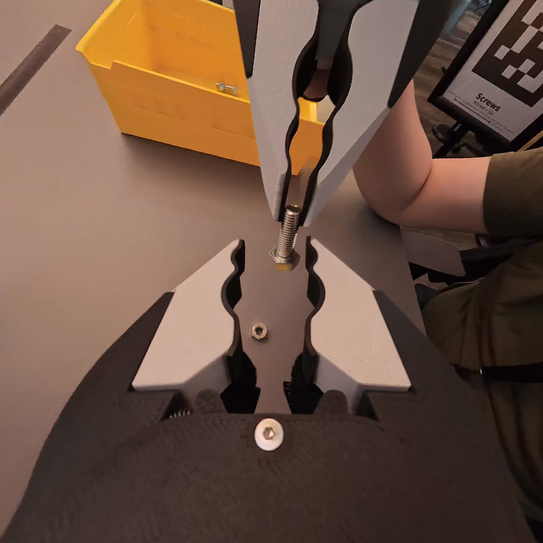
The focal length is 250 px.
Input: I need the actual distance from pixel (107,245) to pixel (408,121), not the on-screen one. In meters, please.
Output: Estimated: 0.368 m.
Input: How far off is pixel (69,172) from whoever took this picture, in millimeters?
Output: Approximately 305 mm.
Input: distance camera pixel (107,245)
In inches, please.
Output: Close to 11.1 in.
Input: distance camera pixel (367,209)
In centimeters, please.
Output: Roughly 40.7 cm from the viewpoint.
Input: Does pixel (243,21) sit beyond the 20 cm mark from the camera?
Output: no
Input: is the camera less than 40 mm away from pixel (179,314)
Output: no
